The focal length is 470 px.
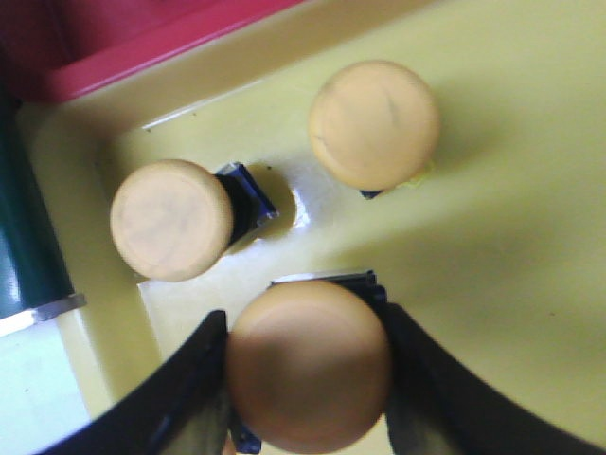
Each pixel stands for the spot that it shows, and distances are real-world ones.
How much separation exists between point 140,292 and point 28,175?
0.078m

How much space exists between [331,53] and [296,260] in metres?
0.096

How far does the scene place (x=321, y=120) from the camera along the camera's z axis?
138 millimetres

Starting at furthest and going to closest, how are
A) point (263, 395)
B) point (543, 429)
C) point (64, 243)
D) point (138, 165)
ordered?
point (138, 165), point (64, 243), point (263, 395), point (543, 429)

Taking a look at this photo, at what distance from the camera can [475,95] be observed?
8.02 inches

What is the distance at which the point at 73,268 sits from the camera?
7.79 inches

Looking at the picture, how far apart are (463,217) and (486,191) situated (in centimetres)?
1.5

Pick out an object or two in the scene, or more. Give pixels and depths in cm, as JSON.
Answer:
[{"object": "yellow tray", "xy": [511, 217], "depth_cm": 20.3}, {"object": "red tray", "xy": [124, 48], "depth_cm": 19.3}, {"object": "yellow button", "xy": [309, 364], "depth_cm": 9.7}]

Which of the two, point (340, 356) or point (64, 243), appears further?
point (64, 243)

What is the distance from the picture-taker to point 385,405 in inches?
3.89

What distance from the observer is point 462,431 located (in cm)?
6.4

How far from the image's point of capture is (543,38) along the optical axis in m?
0.200

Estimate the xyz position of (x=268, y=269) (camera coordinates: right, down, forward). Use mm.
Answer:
(-15, 25, 218)

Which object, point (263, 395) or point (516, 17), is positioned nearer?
point (263, 395)

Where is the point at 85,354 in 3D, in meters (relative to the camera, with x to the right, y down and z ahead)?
(-0.091, 0.058, 0.200)

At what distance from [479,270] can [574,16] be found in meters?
0.114

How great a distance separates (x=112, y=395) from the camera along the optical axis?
20.0 cm

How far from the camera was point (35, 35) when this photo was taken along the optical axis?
0.212 m
